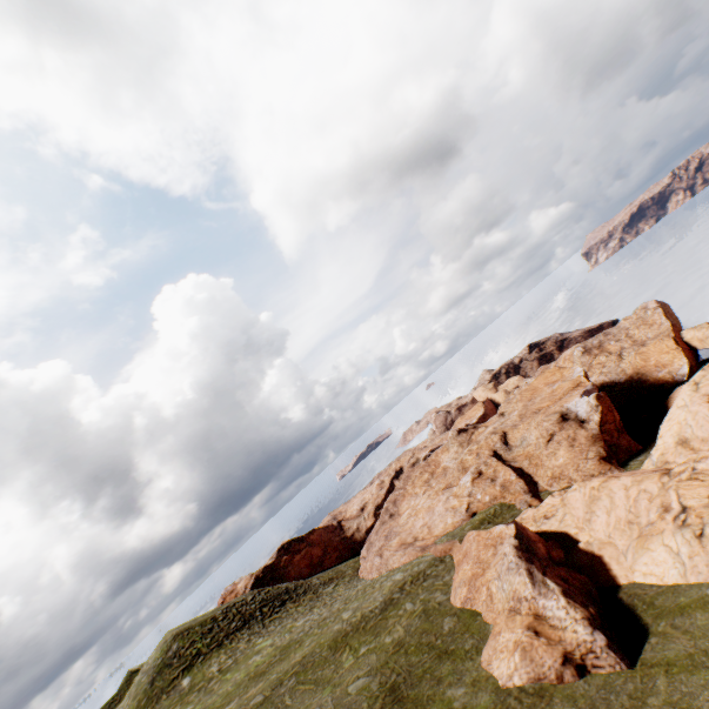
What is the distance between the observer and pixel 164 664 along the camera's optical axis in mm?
37856

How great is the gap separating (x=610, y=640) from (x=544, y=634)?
2.26m

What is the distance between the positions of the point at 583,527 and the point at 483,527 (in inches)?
447

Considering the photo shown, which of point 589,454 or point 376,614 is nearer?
point 376,614

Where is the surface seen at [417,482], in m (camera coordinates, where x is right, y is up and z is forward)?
(10.38, -21.03, 60.47)

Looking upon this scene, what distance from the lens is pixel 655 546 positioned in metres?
16.4

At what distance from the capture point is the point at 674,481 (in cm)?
1778

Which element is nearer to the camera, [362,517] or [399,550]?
[399,550]

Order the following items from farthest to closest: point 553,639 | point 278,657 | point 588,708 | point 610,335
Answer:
1. point 610,335
2. point 278,657
3. point 553,639
4. point 588,708

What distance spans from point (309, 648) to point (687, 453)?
27150 millimetres

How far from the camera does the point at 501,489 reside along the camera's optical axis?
36.7 metres

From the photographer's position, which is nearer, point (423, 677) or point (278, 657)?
point (423, 677)

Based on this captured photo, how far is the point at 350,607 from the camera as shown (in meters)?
30.8

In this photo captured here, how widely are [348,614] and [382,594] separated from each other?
3.04 meters

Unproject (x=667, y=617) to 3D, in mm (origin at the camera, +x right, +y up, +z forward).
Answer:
(11455, -9687, 13440)

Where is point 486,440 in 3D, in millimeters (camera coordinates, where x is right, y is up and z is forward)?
(16838, -11131, 47504)

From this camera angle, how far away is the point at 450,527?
37.1m

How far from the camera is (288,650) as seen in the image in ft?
91.9

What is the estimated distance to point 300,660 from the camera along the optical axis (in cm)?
2468

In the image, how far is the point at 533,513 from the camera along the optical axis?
88.3 feet

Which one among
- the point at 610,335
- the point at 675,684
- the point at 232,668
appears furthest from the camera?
the point at 610,335

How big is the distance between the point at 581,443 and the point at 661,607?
21522 mm

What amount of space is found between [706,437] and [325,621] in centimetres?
3027
